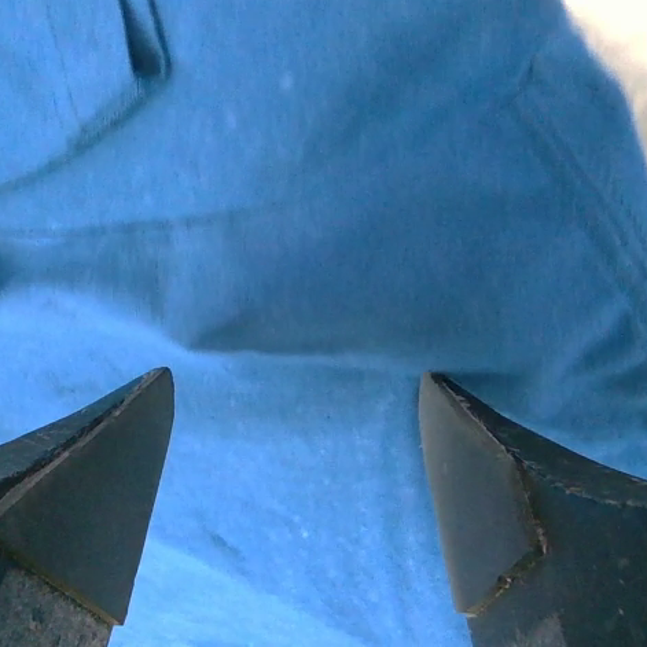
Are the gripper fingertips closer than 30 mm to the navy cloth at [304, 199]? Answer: No.
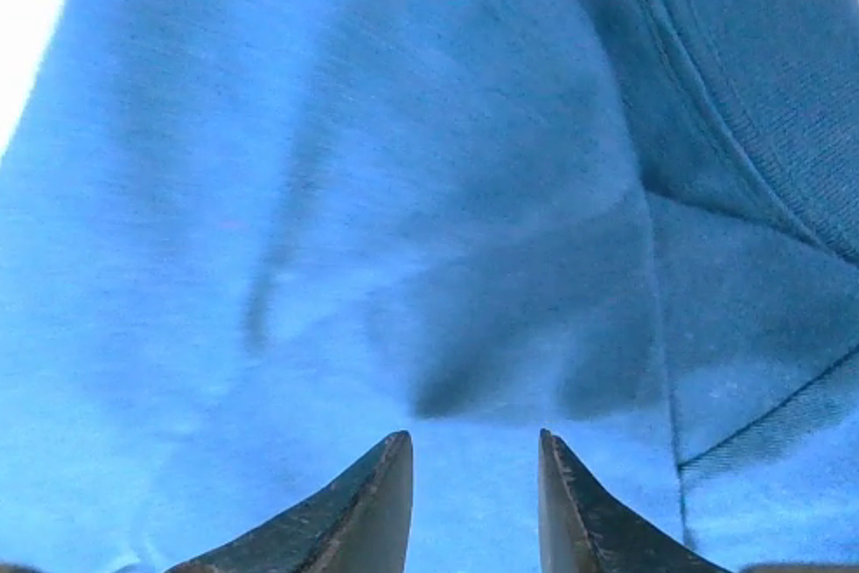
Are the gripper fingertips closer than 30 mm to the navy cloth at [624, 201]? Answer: No.
